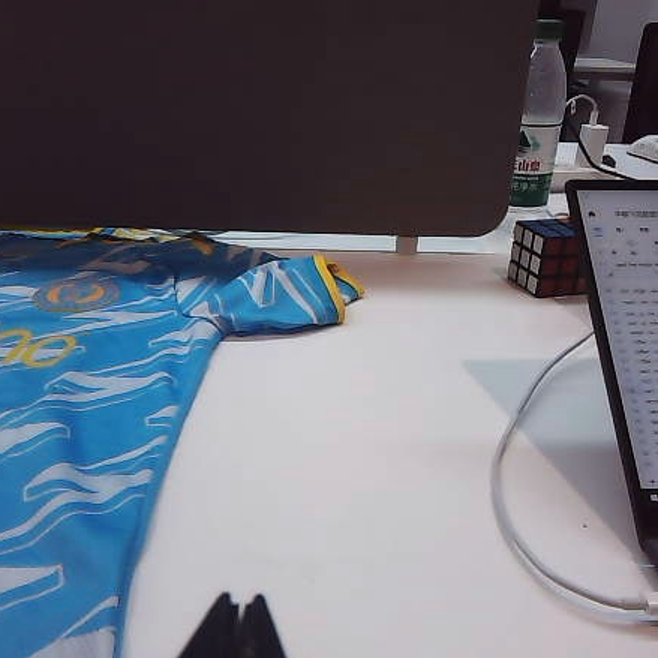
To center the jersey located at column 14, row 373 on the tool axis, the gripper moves 21.0 centimetres left and 18.2 centimetres down.
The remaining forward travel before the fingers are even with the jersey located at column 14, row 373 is 34.2 centimetres.
